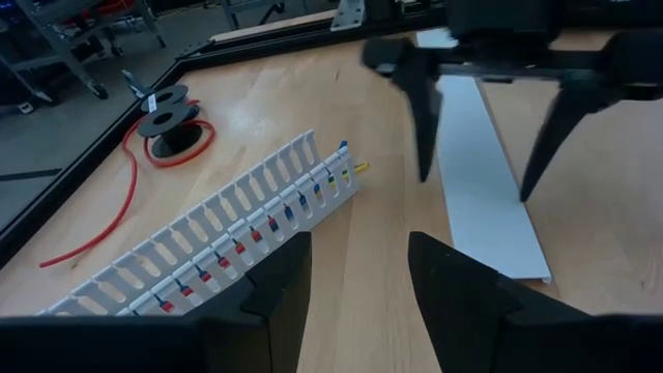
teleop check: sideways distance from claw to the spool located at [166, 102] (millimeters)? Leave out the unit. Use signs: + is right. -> -227
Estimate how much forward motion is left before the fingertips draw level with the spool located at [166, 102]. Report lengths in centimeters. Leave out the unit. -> 34.7
